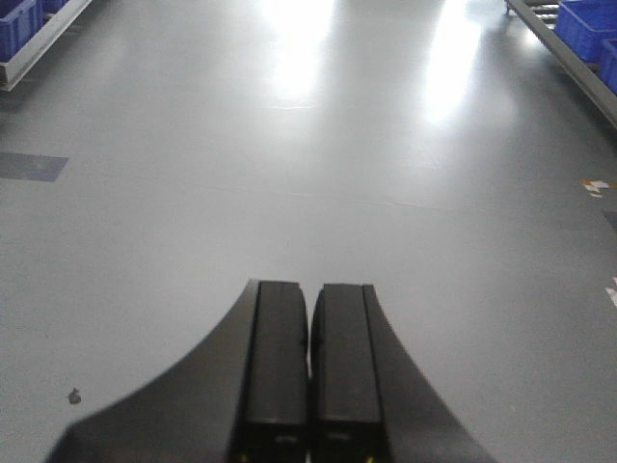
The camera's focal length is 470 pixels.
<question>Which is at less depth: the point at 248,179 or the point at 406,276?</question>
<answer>the point at 406,276</answer>
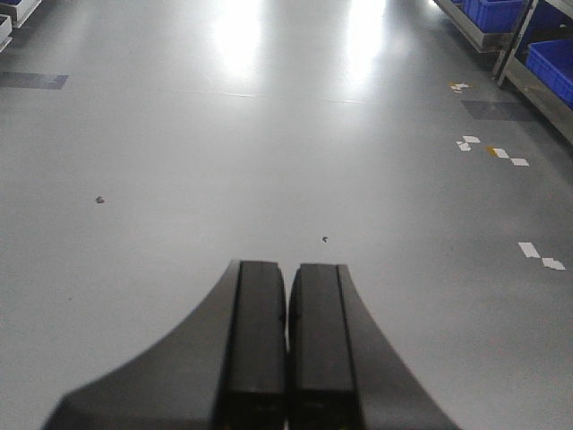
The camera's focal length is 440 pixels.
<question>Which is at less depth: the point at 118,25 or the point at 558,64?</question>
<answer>the point at 558,64</answer>
